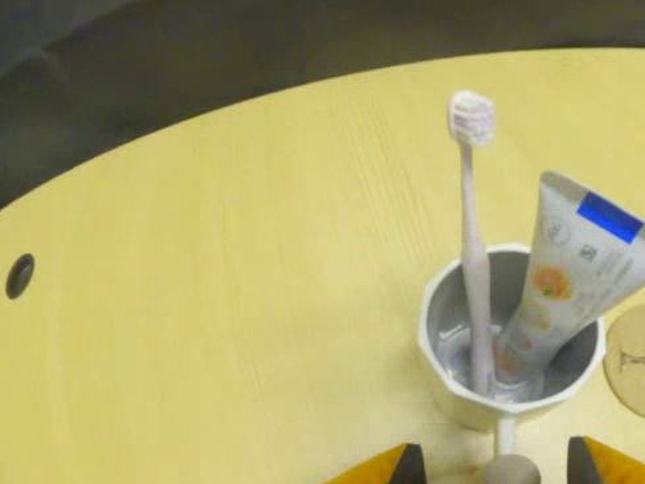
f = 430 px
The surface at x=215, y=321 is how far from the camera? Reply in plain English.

The depth of the surface at x=215, y=321 is 307 mm.

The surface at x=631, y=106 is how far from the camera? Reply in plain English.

The depth of the surface at x=631, y=106 is 363 mm.

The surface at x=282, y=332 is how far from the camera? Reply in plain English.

The depth of the surface at x=282, y=332 is 288 mm.

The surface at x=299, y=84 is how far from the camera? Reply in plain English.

The depth of the surface at x=299, y=84 is 517 mm.

